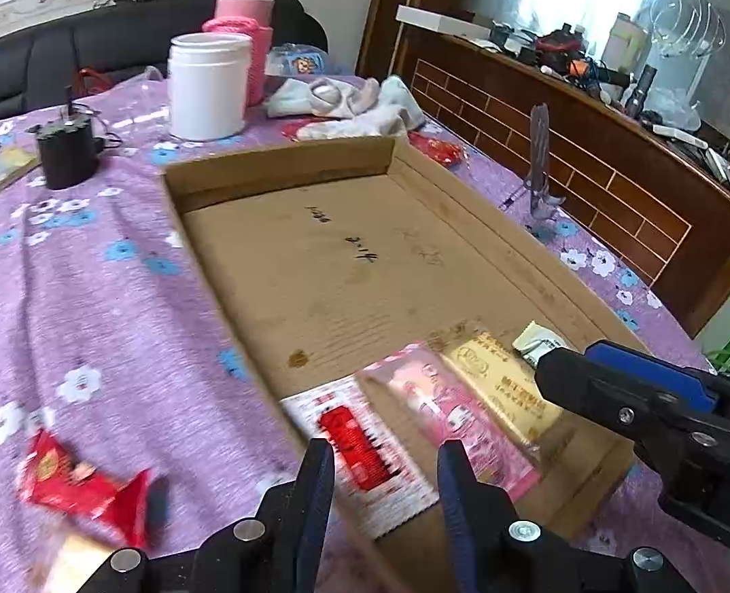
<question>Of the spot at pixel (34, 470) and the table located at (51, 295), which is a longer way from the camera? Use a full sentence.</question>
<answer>Of the two, the spot at pixel (34, 470) and the table located at (51, 295), the farther is the table located at (51, 295).</answer>
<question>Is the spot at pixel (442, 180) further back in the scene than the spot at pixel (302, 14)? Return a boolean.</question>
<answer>false</answer>
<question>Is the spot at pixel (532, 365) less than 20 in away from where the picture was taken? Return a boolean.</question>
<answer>true</answer>
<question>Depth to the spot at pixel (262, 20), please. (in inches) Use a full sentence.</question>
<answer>By my estimate, the spot at pixel (262, 20) is 16.0 in from the camera.</answer>
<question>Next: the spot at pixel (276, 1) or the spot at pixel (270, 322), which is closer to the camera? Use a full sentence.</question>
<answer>Comparing how far the spot at pixel (276, 1) and the spot at pixel (270, 322) are from the camera, the nearer is the spot at pixel (270, 322).</answer>
